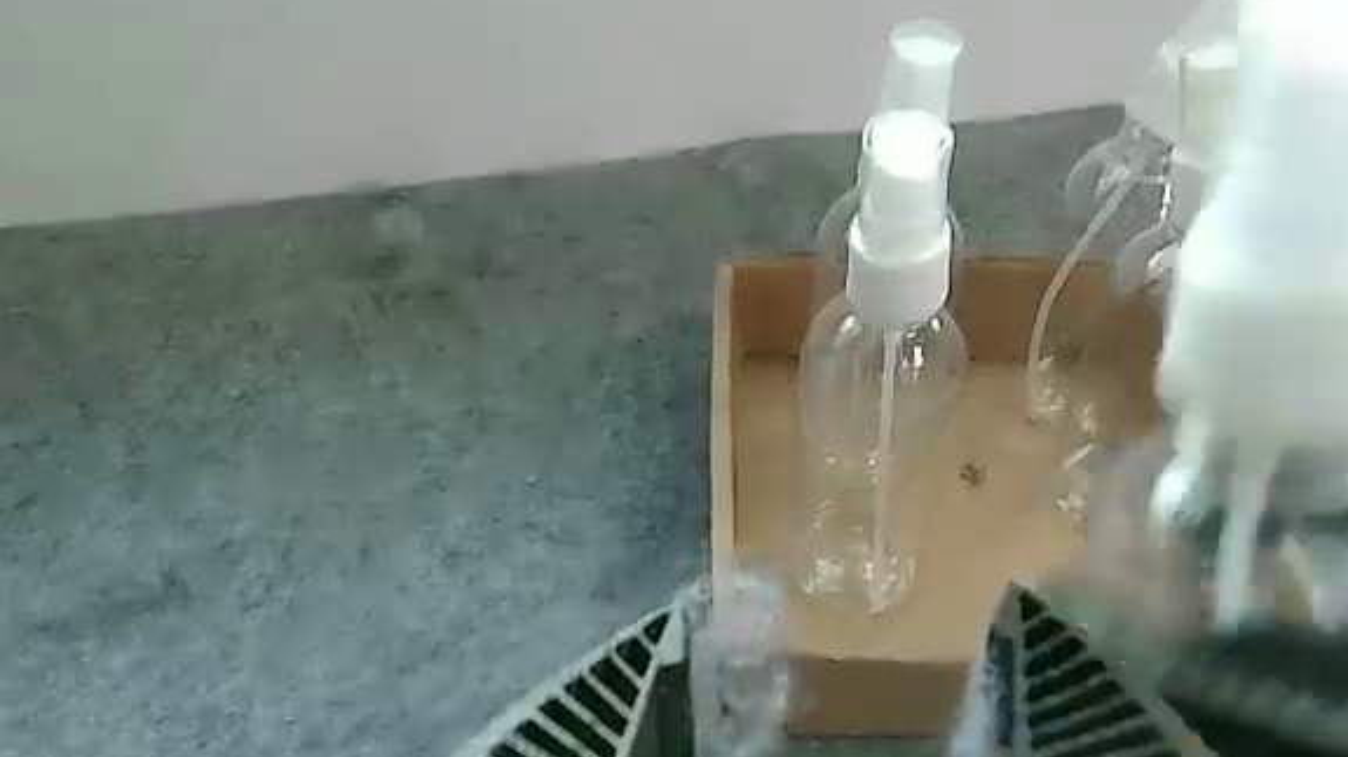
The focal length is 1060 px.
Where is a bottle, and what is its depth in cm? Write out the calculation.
Pixel: (882, 366)
Opposite edges: (804, 340), (961, 378)
Apparent size = √((961 - 804)² + (378 - 340)²) = 162 px
True size ≈ 3.9 cm
Depth = focal length × true size / apparent size = 1060 × 3.9 / 162 = 25.5 cm
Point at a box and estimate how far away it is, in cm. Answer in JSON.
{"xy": [882, 673], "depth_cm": 25.3}
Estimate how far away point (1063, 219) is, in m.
0.438
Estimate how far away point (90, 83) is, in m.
0.389
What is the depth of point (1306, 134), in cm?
9.3
